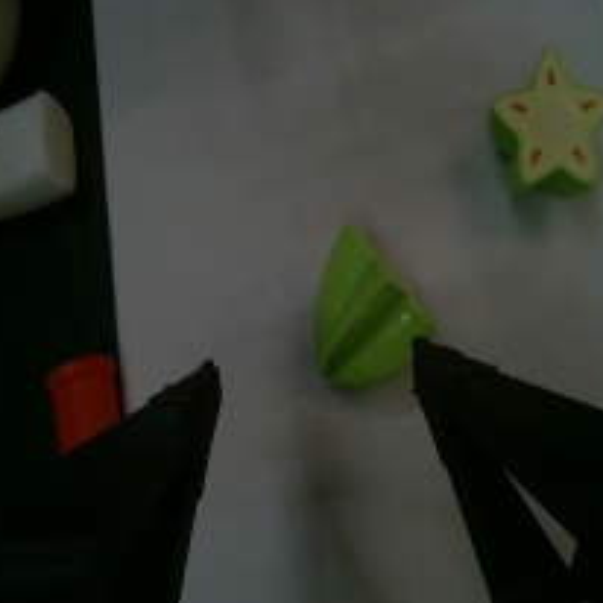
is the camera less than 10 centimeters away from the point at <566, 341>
no

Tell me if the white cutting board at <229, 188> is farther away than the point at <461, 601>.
yes

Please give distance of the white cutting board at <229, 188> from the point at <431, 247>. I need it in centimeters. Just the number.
10.0

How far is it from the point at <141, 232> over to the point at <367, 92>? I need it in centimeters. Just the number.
12.5

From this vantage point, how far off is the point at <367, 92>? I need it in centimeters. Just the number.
23.0

